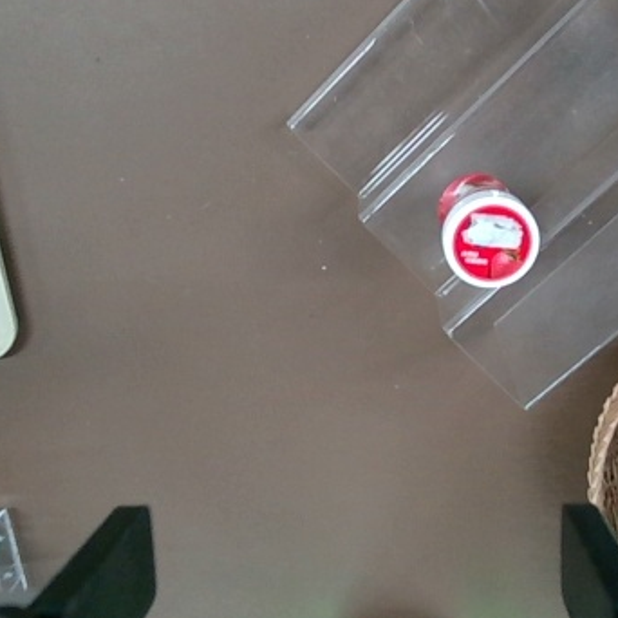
If the gripper swept sideways toward the red-lidded canister, which of its sides, left or right, would the gripper reach last, as seen from the camera? -> right
If a perception system reported the red-lidded canister's side relative to the gripper in the camera view without error, which side would it report, right or left? -> right
